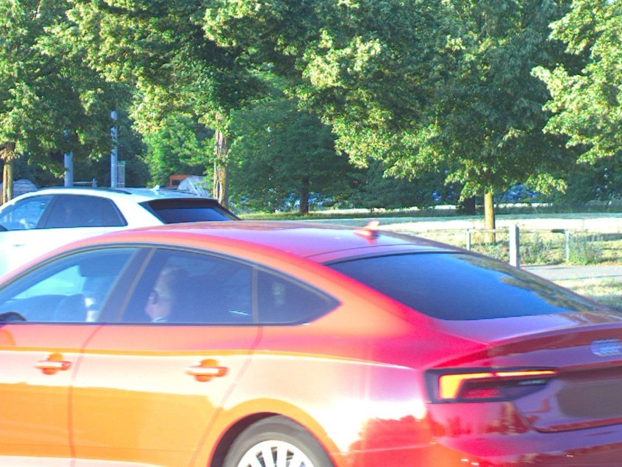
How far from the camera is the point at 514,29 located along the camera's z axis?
38.3 m

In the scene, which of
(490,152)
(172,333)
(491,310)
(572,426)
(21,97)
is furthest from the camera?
(21,97)

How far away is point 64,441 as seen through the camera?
831 centimetres

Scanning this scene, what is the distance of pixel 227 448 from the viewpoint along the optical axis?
24.9 ft

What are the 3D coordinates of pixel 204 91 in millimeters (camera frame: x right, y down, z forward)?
(-1870, -2459, 33864)

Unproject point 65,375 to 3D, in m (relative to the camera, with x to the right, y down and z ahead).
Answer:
(-1.04, 0.60, 8.28)

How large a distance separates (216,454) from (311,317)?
2.24 feet

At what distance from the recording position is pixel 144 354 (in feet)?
26.3

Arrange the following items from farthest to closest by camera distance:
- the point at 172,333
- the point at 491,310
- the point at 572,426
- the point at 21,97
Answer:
the point at 21,97
the point at 172,333
the point at 491,310
the point at 572,426

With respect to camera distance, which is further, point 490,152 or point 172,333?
point 490,152

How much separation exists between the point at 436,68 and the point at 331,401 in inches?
1028

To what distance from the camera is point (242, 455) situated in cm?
759

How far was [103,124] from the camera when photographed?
4602cm

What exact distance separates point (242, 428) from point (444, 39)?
2592cm

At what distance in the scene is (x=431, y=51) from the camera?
109ft

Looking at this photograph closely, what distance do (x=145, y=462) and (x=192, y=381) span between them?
0.44 m

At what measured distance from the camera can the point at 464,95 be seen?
125 ft

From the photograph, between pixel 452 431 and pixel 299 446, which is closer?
pixel 452 431

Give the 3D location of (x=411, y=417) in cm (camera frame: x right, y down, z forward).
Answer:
(36, 66, 699)

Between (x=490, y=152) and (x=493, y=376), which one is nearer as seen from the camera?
(x=493, y=376)

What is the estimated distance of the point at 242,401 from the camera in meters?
7.54

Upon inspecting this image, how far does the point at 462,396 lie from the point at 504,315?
1.37 feet

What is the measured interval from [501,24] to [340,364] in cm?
3329
